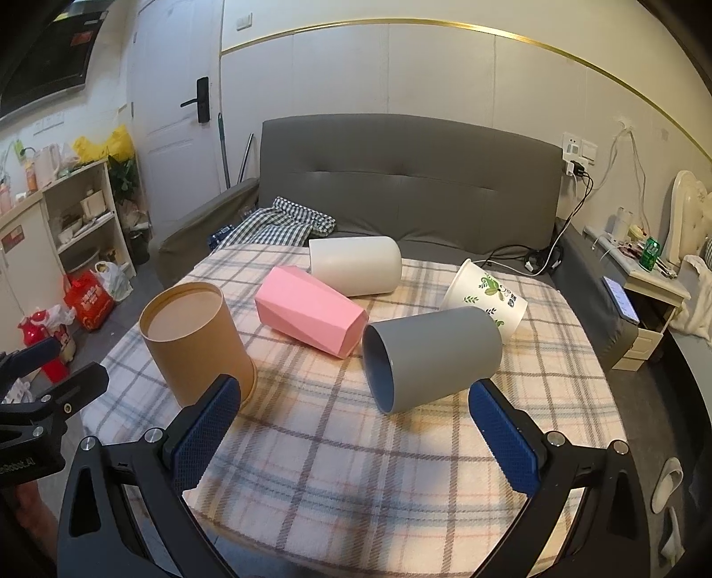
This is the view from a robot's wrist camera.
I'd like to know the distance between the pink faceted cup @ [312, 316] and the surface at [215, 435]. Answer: 16.0 centimetres
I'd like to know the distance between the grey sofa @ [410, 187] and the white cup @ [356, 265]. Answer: 70.1 centimetres
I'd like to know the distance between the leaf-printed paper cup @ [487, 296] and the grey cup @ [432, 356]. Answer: 11.3 centimetres
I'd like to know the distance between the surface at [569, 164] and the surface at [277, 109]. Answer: 116.9 centimetres
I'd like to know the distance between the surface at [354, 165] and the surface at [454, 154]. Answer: 35.2 centimetres
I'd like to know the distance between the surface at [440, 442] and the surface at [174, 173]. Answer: 177.5 centimetres
